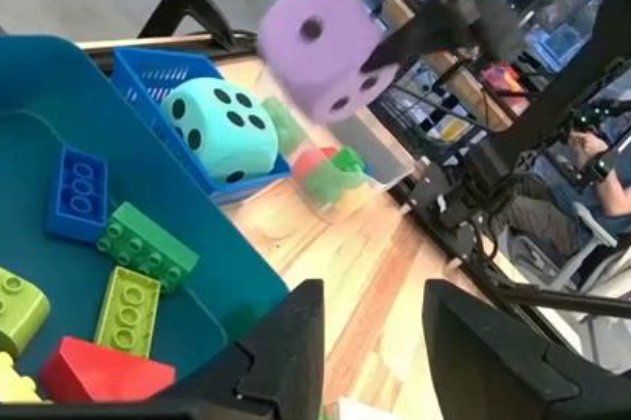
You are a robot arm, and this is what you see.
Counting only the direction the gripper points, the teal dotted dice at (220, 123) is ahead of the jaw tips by 0.30m.
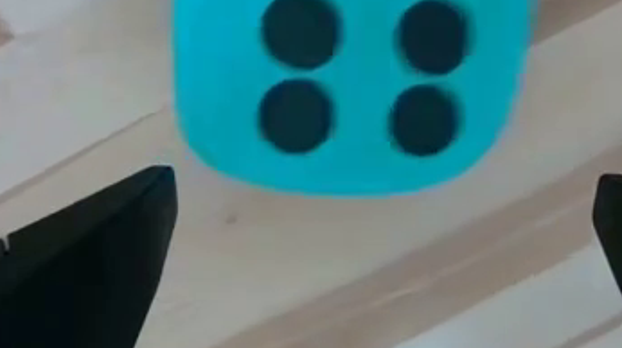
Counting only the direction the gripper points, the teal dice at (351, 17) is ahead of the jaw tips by 0.03m.
